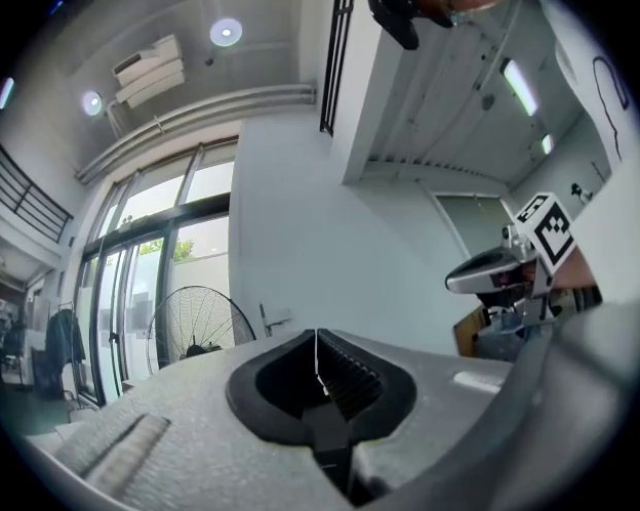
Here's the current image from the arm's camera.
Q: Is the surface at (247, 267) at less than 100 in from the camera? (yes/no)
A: yes
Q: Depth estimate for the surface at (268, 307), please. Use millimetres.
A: 1034 mm
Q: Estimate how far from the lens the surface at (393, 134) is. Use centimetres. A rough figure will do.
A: 136 cm
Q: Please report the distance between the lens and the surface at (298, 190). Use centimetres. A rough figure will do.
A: 149 cm
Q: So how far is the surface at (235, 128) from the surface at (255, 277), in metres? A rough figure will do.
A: 3.21 m
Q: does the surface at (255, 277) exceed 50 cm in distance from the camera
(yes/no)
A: yes
